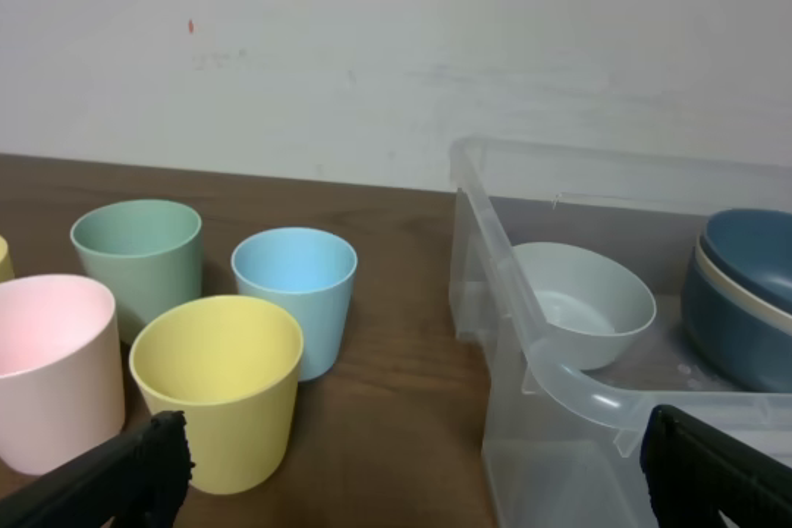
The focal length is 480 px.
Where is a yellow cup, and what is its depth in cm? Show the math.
Position in the image: (216, 354)
Endpoints: (188, 304), (278, 462)
Apparent size = √((278 − 188)² + (462 − 304)²) = 182 px
Real size ≈ 9.8 cm
Depth = focal length × real size ÷ apparent size = 480 × 9.8 ÷ 182 = 25.8 cm
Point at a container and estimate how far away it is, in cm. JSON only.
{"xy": [616, 204], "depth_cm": 40.2}
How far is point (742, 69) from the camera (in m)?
0.54
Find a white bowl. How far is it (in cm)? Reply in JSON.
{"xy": [594, 295], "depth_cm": 38.4}
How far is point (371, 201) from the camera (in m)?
0.58
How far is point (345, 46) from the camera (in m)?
0.53
